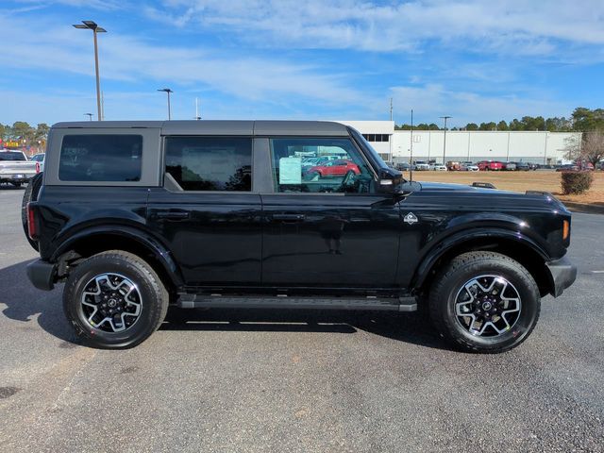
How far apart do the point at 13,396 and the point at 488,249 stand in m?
3.80

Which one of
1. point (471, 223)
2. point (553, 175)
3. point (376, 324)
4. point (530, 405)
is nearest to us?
point (530, 405)

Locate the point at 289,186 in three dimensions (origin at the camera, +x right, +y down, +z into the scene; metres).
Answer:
(-0.11, -0.34, 3.88)

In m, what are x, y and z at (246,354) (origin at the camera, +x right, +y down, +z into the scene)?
(-0.45, 1.05, 3.80)

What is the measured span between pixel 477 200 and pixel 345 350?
5.41ft

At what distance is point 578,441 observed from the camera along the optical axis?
8.59 ft

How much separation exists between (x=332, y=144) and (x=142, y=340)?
90.3 inches

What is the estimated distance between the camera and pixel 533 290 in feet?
12.2

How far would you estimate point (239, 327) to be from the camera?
439 cm

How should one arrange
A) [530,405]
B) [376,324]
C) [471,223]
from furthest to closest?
[376,324] → [471,223] → [530,405]

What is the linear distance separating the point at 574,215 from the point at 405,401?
13.2 metres

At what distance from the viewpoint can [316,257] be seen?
3.82 meters

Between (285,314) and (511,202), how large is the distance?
7.84ft

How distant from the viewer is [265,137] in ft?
12.8

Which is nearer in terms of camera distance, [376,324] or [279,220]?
[279,220]

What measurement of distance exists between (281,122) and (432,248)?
167cm

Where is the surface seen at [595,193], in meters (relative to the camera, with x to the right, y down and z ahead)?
(12.96, -1.44, 20.41)

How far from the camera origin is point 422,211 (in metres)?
3.76

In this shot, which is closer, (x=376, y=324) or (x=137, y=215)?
(x=137, y=215)

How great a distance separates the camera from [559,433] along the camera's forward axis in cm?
270

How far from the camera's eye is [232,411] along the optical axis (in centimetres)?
294

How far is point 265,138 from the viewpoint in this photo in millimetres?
3895

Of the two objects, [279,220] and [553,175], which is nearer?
[279,220]
